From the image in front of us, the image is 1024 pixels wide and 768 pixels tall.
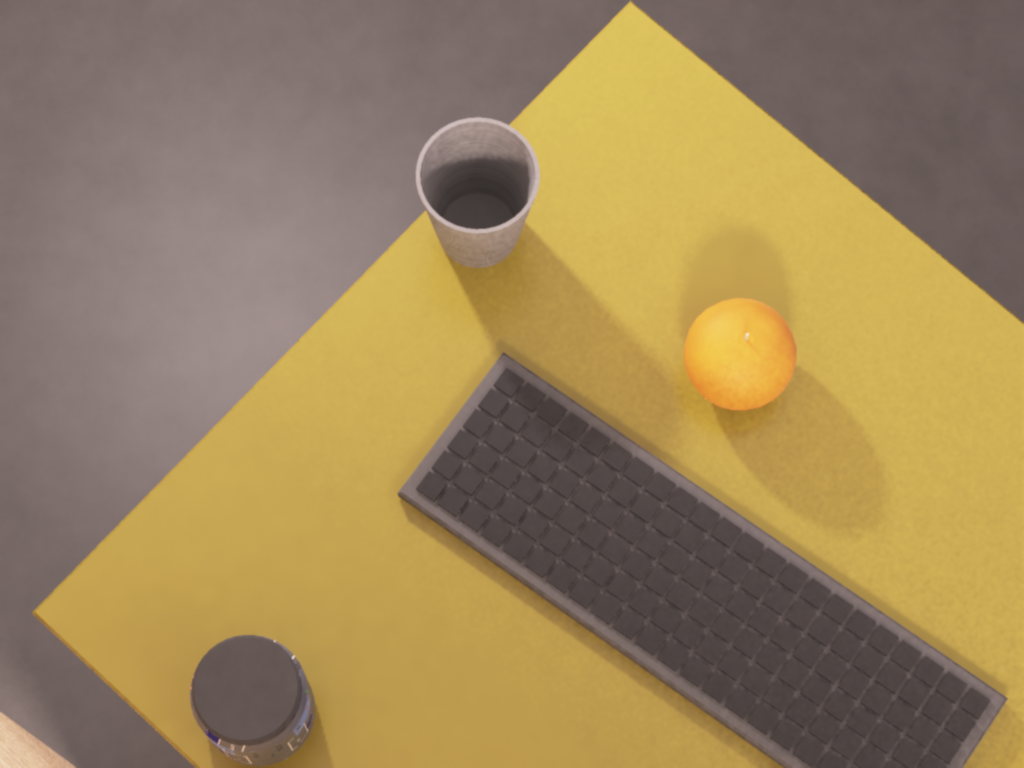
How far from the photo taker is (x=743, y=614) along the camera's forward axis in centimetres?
162.4

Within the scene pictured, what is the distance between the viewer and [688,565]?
1.636 metres

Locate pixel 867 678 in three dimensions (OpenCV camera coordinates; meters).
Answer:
(0.249, 0.206, 1.615)

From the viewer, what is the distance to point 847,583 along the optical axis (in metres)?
1.648

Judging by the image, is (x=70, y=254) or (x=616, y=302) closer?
(x=616, y=302)

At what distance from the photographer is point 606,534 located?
5.377ft

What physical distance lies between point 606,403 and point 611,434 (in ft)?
0.101

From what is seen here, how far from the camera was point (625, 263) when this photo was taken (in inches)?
67.52

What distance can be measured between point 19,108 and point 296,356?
1023 mm

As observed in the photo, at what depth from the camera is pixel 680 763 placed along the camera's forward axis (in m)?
1.611

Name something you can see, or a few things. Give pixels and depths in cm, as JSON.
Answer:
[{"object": "jar", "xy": [253, 700], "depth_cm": 151.6}]

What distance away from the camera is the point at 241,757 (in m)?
1.560

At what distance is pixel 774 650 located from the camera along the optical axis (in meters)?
1.617

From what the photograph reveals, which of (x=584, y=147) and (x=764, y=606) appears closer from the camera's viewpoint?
(x=764, y=606)

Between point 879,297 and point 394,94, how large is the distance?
1.012 metres

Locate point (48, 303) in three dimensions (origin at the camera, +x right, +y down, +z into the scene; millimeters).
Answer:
(-507, -88, 2525)

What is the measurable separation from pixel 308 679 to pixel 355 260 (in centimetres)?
98.2

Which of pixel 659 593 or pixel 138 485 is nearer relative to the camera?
pixel 659 593
